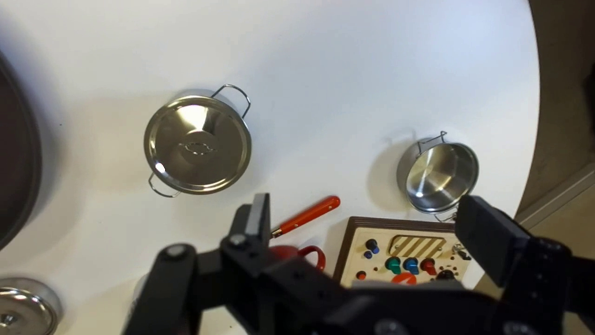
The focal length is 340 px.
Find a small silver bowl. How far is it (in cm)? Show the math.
Pixel: (439, 177)
Edges: (407, 199), (465, 145)
Span in the image = sqrt((465 - 407)^2 + (199 - 145)^2) = 79 px
Real span ≈ 9.4 cm
Depth = focal length * real span / span in the image = 340 * 9.4 / 79 = 40.5 cm
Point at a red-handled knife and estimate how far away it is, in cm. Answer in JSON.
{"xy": [309, 214], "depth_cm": 43.2}
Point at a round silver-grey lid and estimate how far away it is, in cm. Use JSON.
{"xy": [197, 144], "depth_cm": 33.6}
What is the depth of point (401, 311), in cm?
8.6
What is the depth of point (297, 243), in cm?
46.0
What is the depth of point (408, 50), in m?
0.389
